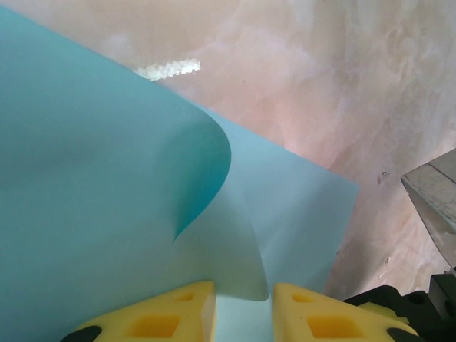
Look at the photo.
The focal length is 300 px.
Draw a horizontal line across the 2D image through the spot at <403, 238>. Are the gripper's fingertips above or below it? below
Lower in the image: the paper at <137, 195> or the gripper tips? the gripper tips
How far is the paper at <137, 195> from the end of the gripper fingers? 0.047 m
